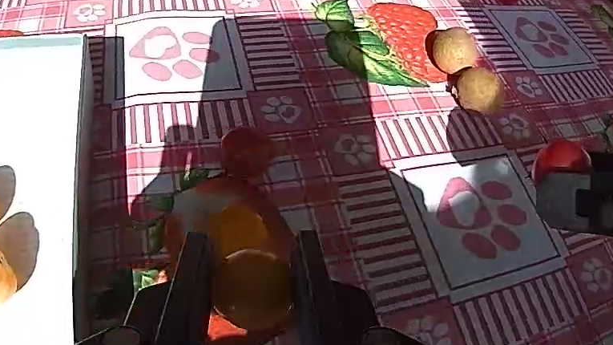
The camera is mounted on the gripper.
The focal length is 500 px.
Prompt: If a loop walks image rows from top to bottom, which of the red cherry tomato at (245,148) or the orange fruit at (254,282) does it hit first?
Response: the red cherry tomato

Prompt: Would the camera flash's light be weaker by the time it reached the red cherry tomato at (245,148) than at the orange fruit at (254,282)?
Response: yes

Prompt: For a loop over y counting down from height-1 in top-left-origin pixel coordinates, which is reached first, the orange fruit at (254,282) or the red cherry tomato at (245,148)?
Response: the orange fruit

